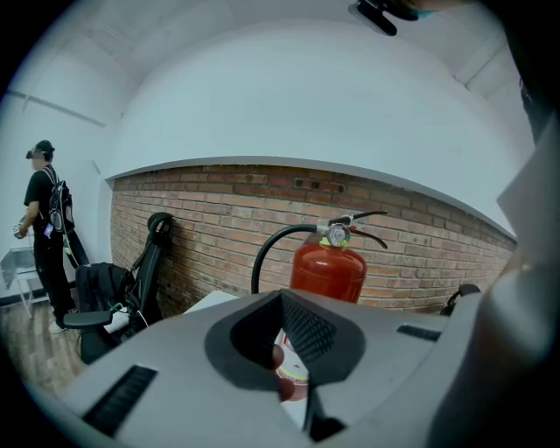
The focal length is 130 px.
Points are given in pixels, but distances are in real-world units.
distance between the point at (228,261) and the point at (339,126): 0.801m
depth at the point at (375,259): 0.538m
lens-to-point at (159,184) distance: 0.767m
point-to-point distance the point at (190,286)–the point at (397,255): 1.207m
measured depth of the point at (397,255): 0.517m
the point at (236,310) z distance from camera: 0.074m
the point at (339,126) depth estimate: 0.412m
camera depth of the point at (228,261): 0.663m
